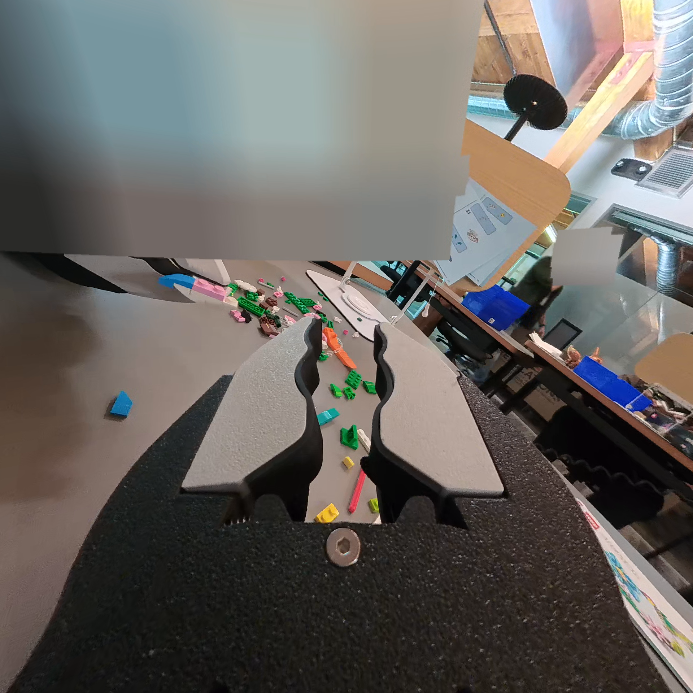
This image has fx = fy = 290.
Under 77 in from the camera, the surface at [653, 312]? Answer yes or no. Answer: No
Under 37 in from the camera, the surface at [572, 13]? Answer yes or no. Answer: No
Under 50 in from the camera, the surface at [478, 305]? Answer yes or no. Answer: No
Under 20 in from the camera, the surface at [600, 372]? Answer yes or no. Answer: No
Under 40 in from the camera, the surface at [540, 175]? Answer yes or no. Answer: Yes
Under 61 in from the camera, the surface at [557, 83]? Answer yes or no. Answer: No
